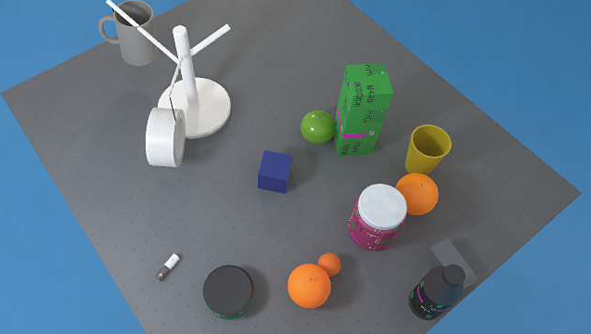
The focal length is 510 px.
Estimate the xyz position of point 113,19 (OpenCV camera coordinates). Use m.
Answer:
(-0.351, -0.284, 0.949)

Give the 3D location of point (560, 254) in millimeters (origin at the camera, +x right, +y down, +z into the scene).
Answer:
(953, 314, 1900)

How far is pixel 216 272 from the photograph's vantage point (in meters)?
0.853

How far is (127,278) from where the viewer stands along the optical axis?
2.863 ft

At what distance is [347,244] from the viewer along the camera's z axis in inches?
36.60

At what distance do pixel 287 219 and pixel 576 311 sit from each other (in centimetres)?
134.7

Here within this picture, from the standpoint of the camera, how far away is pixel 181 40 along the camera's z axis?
0.866 metres

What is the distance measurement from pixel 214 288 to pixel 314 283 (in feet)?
0.545

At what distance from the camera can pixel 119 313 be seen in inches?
66.72

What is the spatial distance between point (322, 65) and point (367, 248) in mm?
442

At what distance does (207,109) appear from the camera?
1045mm

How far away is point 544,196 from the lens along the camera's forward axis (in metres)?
1.003

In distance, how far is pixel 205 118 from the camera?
1033 mm

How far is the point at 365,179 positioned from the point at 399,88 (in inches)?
9.70

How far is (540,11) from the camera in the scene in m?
2.534

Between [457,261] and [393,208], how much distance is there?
0.521 feet

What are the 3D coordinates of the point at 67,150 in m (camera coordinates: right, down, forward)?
(-0.459, -0.032, 0.992)

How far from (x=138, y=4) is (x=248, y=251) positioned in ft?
1.718
